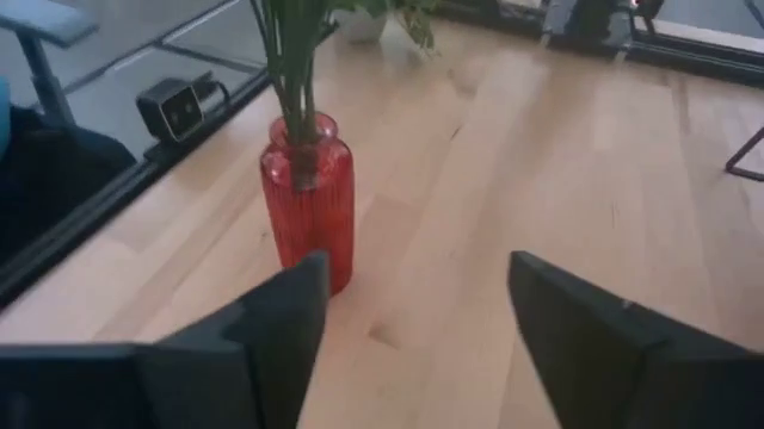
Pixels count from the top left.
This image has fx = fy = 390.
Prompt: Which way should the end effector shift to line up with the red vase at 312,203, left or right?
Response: left

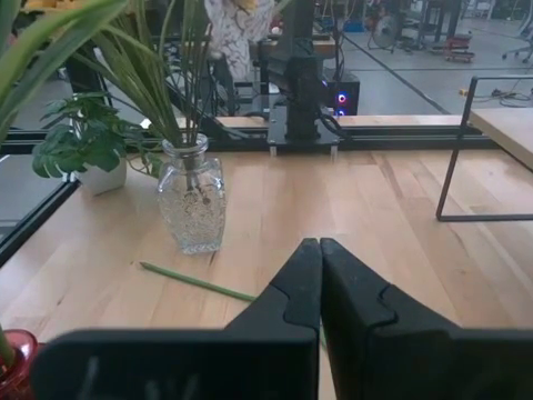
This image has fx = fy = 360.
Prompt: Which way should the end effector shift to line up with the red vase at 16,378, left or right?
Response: left

